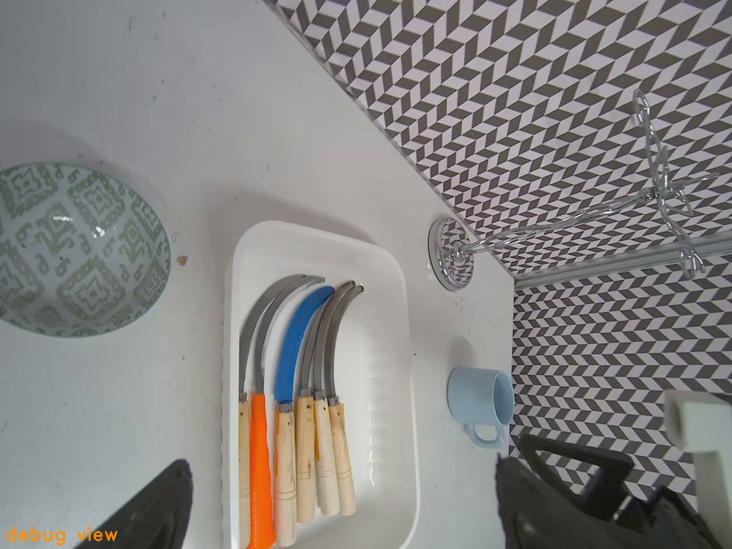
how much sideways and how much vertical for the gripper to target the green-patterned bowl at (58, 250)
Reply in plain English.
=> 8.6 inches left and 0.1 inches up in the end effector's frame.
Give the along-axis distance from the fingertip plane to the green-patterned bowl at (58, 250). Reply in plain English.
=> 6.9 inches more.
